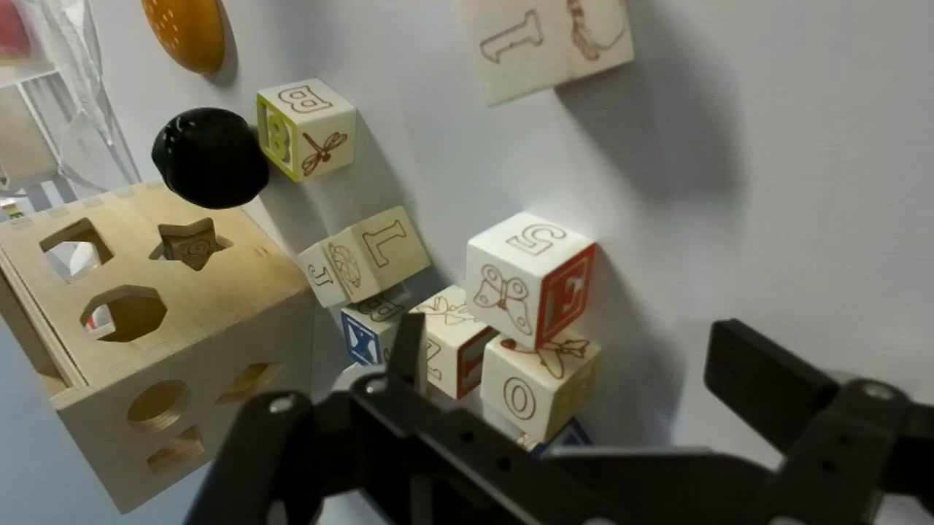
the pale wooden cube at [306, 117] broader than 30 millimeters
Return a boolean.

true

